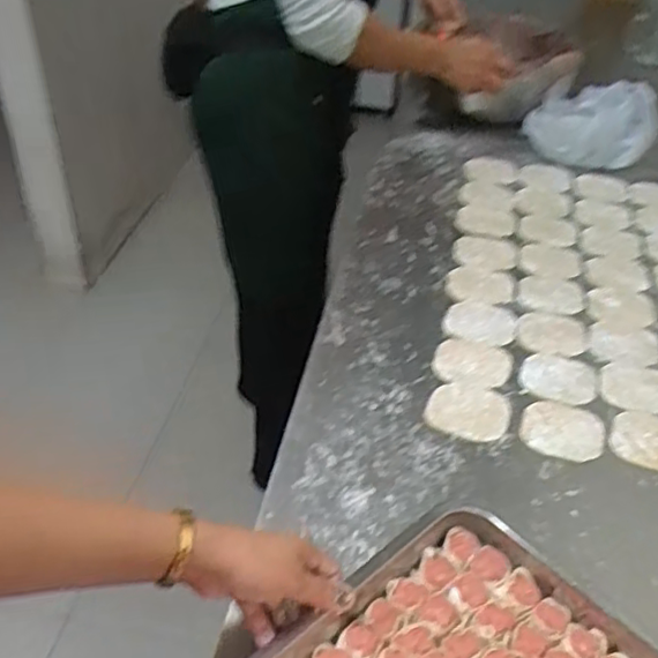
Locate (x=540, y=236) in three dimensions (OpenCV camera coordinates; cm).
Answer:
(29.4, -12.9, 99.8)

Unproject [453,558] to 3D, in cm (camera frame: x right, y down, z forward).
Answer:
(10.1, 18.6, 57.7)

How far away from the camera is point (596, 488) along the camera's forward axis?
0.67 m

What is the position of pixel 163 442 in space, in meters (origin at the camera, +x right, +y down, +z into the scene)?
(-0.471, 0.325, 2.070)

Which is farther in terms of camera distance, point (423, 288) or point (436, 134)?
point (436, 134)

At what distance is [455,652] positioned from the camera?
51.5cm

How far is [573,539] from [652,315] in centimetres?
36.9

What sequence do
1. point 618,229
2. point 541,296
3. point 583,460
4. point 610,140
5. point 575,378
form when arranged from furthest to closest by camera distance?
point 610,140 → point 618,229 → point 541,296 → point 575,378 → point 583,460

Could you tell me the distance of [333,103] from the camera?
124.9 cm

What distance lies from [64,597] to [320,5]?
1108 mm

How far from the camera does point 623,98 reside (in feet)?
3.66

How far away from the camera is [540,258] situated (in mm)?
961

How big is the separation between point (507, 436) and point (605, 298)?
29.6cm

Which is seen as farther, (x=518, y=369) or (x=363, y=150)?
(x=363, y=150)

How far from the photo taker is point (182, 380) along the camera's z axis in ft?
6.88

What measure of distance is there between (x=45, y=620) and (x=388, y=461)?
95.1 cm

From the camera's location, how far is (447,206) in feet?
3.41

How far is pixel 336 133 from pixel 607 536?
37.32 inches

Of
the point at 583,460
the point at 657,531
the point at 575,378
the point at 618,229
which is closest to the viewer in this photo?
the point at 657,531

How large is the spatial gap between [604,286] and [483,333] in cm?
20.4

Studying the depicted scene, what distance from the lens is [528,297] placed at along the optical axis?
2.929 feet

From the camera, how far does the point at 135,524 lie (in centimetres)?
43.8

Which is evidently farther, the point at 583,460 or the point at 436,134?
the point at 436,134
